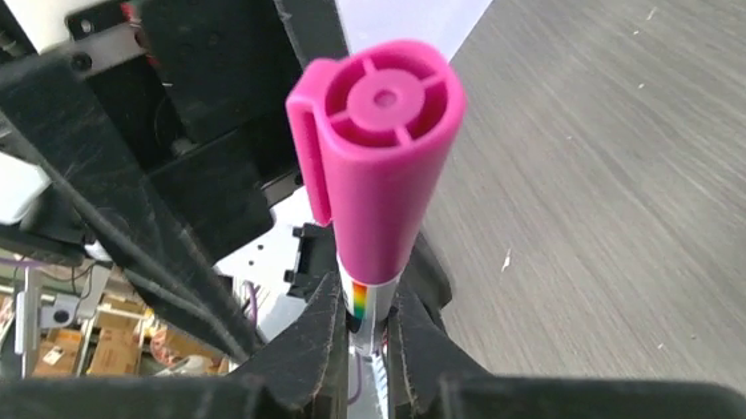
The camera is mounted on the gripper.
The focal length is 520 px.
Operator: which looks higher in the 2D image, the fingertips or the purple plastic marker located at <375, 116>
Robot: the purple plastic marker located at <375, 116>
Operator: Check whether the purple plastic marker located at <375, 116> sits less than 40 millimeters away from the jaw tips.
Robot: no
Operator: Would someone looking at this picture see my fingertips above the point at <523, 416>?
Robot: yes
